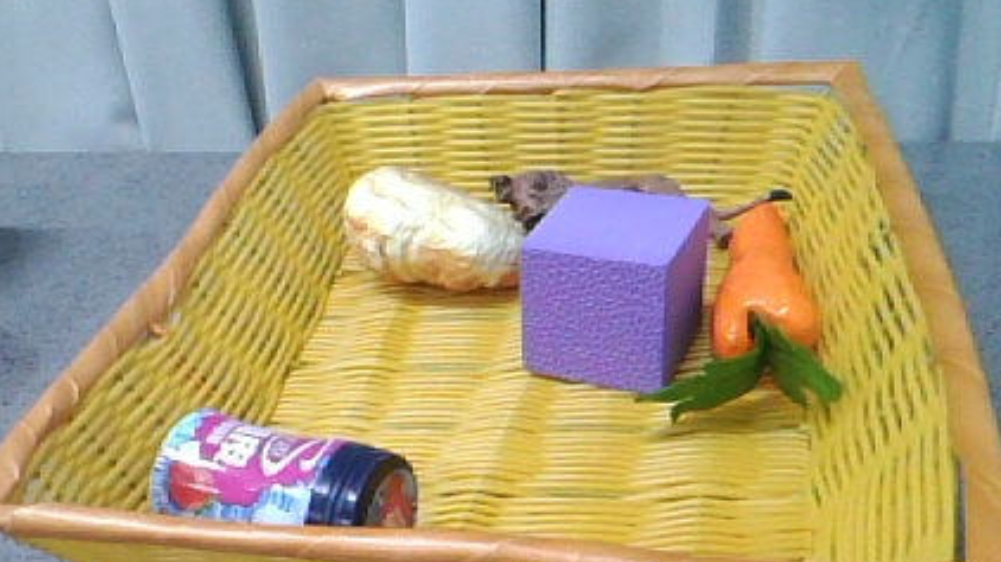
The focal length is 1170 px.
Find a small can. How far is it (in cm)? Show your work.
Position in the image: (224, 465)
Endpoints: (159, 456), (415, 493)
Size in the image = sqrt((415 - 159)^2 + (493 - 456)^2) = 259 px
Physical size ≈ 8.4 cm
Depth = focal length * physical size / size in the image = 1170 * 8.4 / 259 = 37.9 cm
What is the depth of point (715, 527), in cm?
39.6
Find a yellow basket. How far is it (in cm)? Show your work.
Position in the image: (582, 518)
Endpoints: (57, 379), (972, 345)
Size in the image = sqrt((972 - 57)^2 + (379 - 345)^2) = 916 px
Physical size ≈ 30.0 cm
Depth = focal length * physical size / size in the image = 1170 * 30.0 / 916 = 38.3 cm
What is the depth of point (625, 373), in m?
0.469
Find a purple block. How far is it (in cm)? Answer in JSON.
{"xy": [615, 262], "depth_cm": 44.4}
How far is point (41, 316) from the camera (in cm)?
60.5
